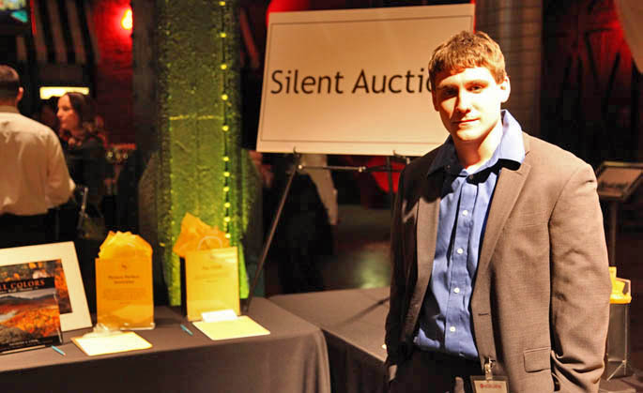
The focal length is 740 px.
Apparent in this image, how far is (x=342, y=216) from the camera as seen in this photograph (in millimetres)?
10055

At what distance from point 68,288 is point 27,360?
1.34 feet

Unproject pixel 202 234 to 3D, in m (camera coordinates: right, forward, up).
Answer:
(-0.45, 2.79, -0.15)

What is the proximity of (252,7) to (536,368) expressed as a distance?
3.88 metres

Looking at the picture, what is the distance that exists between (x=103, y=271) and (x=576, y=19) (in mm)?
9191

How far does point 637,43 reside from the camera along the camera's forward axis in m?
2.68

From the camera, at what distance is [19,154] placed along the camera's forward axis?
3018mm

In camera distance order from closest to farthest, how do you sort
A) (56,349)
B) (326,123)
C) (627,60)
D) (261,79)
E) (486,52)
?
(486,52), (56,349), (326,123), (261,79), (627,60)

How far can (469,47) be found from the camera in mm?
1629

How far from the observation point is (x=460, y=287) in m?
1.63

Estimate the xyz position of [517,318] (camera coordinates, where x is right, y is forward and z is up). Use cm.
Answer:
(41, 156, -26)

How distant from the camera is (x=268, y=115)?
9.70 ft

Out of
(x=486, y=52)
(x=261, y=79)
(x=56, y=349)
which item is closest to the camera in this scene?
(x=486, y=52)

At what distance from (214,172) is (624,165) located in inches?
64.4

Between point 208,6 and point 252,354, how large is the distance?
1.46m

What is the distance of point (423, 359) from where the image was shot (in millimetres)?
1722

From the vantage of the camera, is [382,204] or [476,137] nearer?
[476,137]

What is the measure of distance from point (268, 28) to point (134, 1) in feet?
1.98

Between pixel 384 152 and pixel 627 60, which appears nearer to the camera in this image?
pixel 384 152

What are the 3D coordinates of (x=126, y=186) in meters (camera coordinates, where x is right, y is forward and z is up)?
(-0.87, 3.27, 0.05)

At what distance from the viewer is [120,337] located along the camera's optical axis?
8.26 feet

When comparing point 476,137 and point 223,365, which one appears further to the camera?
point 223,365

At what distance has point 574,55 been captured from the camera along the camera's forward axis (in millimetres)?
10391
